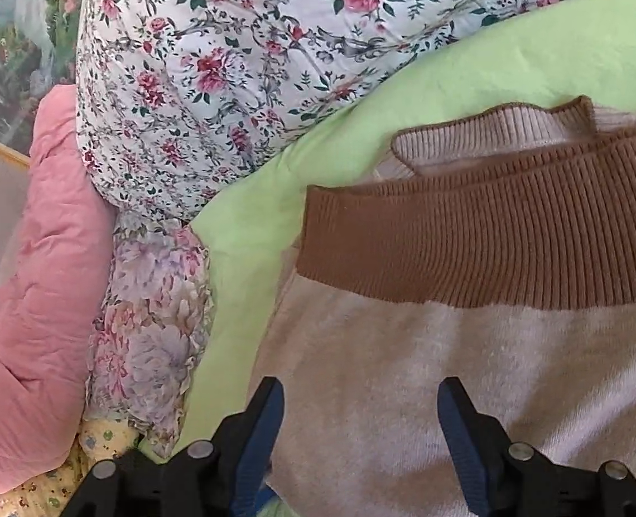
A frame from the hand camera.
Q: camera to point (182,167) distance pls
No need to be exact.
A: 18 inches
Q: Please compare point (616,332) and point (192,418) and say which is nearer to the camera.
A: point (616,332)
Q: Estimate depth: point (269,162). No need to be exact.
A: 15 inches
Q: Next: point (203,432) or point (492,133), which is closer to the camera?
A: point (492,133)
